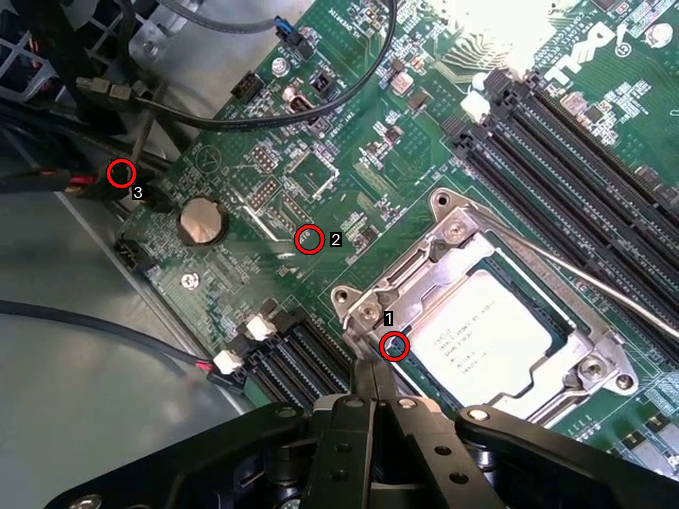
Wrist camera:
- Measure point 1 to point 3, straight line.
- Approx. 12.6 centimetres.
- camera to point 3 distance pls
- Approx. 16.0 centimetres.
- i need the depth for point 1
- Approx. 16.5 centimetres.
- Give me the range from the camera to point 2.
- Approx. 17.5 centimetres.
